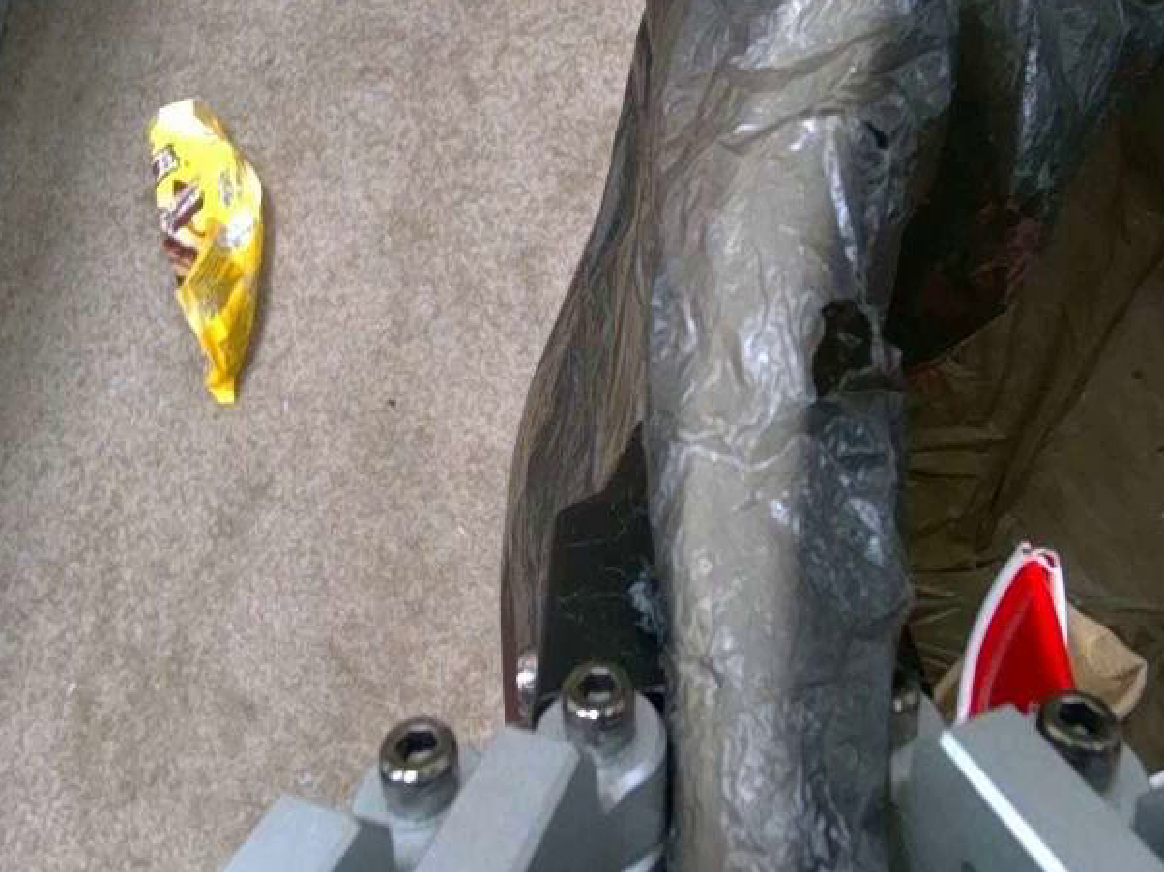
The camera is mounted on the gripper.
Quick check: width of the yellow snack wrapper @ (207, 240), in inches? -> 2.7 in wide.
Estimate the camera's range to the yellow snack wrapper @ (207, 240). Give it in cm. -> It's 63.7 cm away.
